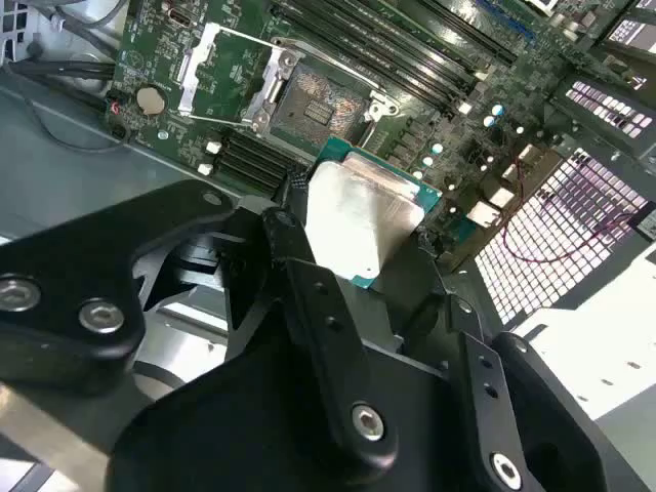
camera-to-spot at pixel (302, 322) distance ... 7.6 cm
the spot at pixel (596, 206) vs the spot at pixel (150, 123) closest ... the spot at pixel (596, 206)
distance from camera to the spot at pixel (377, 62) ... 28.1 cm
